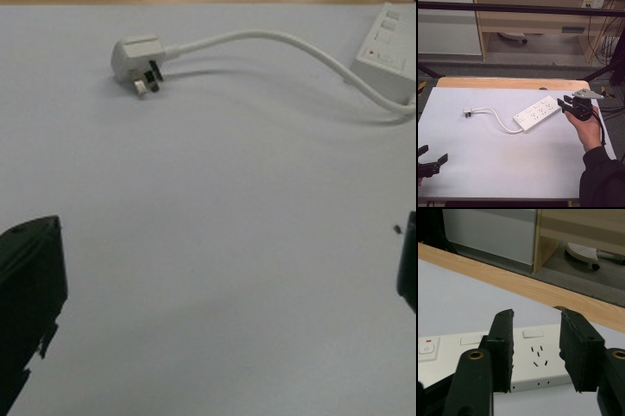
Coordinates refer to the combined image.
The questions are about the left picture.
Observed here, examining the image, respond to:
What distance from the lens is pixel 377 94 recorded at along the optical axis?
32.5 cm

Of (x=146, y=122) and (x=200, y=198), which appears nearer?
(x=200, y=198)

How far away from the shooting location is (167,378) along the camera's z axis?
0.15 m

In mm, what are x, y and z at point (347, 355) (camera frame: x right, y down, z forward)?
(64, 68, 175)

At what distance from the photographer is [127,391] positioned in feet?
0.48

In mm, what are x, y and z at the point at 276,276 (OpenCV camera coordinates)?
(35, 36, 198)

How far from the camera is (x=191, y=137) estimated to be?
265mm

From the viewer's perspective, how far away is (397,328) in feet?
0.62

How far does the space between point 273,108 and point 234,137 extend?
2.28 inches

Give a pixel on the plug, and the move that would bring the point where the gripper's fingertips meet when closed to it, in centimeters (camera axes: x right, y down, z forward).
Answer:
[139, 60], offset (-5.6, -11.7, 16.2)

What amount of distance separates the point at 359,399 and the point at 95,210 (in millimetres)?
156

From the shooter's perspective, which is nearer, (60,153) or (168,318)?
(168,318)

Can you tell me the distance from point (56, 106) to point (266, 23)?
0.28 meters

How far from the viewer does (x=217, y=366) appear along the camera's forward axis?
160 millimetres

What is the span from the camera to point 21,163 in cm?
21.9

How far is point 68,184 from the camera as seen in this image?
0.706 ft

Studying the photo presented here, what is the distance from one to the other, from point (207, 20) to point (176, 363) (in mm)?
373

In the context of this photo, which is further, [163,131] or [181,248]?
[163,131]
